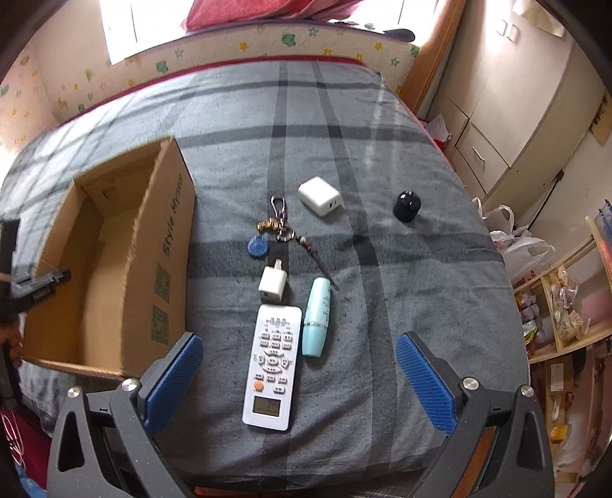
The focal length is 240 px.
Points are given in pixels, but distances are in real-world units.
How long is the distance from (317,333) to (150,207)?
0.707 ft

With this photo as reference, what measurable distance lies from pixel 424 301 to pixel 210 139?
49.6 cm

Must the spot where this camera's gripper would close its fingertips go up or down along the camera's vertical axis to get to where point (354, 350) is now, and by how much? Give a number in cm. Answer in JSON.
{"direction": "down", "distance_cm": 5.6}

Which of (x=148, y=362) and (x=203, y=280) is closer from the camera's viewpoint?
(x=148, y=362)

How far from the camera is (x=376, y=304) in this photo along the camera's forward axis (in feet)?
0.875

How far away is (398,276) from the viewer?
0.930 ft

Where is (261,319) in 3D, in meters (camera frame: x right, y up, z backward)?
(-0.043, -0.058, -0.249)

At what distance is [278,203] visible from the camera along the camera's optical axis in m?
0.341

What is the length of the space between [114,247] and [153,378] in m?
0.346

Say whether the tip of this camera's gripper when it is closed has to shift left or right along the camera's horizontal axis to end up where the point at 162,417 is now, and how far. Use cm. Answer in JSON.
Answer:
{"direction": "left", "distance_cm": 5.3}

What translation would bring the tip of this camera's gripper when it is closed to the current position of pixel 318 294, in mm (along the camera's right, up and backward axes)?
(17, 5, -130)

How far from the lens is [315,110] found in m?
0.483

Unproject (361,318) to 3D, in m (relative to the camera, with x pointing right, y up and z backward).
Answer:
(0.068, -0.060, -0.259)

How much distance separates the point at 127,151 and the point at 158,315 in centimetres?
24.5

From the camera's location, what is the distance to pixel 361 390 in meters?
0.221

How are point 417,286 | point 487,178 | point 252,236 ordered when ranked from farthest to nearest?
point 487,178 → point 252,236 → point 417,286

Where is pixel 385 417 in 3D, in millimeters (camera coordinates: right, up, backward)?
(90, -164, -205)

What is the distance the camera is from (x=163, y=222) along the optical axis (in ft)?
0.725

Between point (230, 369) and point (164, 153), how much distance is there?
26.3cm

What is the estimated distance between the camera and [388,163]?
1.287ft

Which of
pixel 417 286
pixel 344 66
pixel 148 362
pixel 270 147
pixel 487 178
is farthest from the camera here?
pixel 487 178

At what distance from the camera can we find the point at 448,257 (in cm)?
29.2

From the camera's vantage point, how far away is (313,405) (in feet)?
0.700

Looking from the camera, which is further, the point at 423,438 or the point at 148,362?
the point at 423,438

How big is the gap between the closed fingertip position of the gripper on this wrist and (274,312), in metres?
0.129

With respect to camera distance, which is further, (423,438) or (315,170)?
(315,170)

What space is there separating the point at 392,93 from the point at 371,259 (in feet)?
2.105
